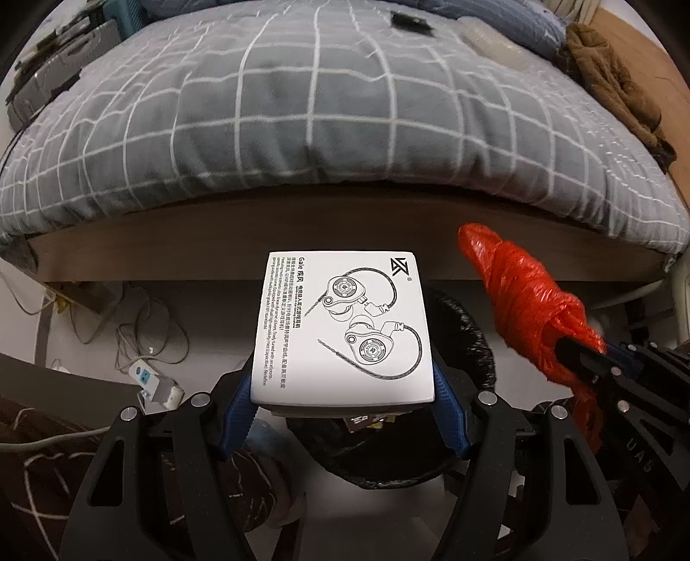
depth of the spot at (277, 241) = 265 mm
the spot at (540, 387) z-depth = 550 mm
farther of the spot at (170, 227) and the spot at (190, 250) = the spot at (190, 250)
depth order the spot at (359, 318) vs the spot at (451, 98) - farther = the spot at (451, 98)
